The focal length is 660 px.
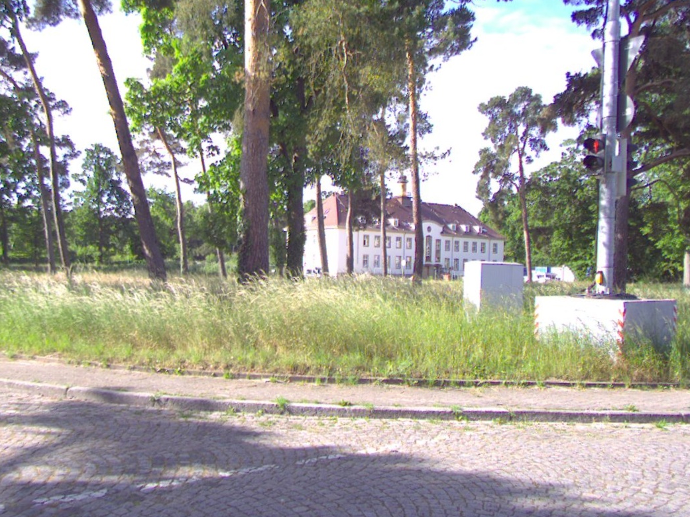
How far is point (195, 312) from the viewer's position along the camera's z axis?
9453 mm

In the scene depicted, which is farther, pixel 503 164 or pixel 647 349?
pixel 503 164

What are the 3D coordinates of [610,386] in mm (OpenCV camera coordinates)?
(3374, 1611, 9096)

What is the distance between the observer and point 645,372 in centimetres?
960

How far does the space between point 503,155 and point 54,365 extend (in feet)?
239

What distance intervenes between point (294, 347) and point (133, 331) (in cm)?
249

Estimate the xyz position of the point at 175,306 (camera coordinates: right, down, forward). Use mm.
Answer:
(-2739, 742, 10323)

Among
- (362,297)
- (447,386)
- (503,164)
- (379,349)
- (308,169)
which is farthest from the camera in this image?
(503,164)

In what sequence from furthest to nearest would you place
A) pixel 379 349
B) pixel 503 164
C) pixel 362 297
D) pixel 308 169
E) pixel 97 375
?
pixel 503 164
pixel 308 169
pixel 362 297
pixel 379 349
pixel 97 375

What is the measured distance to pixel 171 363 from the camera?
29.0 feet

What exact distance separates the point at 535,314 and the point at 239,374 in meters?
4.67

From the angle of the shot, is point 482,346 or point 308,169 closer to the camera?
point 482,346

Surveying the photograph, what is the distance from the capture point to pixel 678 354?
388 inches

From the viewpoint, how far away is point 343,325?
9465 millimetres

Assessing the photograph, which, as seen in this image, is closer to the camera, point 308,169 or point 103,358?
point 103,358

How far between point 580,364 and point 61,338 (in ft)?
24.6

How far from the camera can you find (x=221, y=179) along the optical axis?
20.3 m

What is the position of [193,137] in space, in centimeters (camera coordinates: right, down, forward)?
(-488, -376, 2081)

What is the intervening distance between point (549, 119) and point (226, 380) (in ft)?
70.0

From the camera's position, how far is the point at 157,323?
31.9 ft

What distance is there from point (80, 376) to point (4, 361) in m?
1.74

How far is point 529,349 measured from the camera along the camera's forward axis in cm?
986

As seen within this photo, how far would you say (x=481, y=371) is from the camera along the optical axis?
30.0ft
